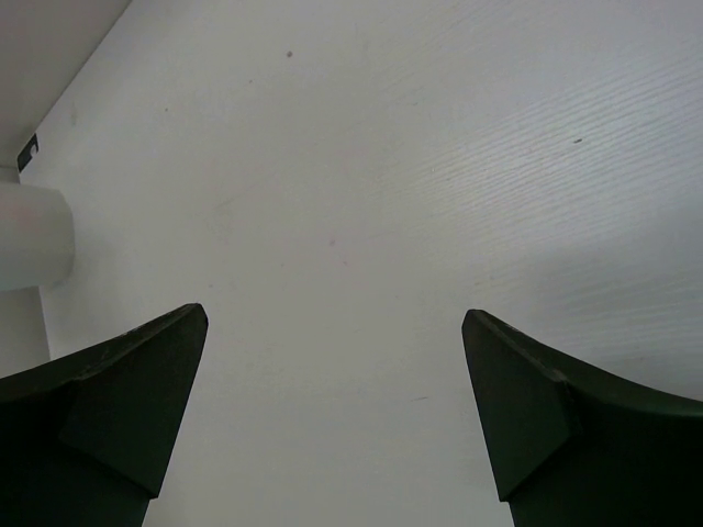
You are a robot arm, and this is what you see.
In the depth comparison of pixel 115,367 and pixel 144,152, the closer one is pixel 115,367.
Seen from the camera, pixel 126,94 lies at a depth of 22.8 inches.
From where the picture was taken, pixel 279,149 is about 16.3 inches away.
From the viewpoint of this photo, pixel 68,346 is 29.5 inches away.
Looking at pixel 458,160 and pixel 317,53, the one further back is pixel 317,53.
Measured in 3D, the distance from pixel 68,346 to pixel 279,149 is 23.6 inches.
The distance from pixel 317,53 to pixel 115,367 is 14.1 inches.
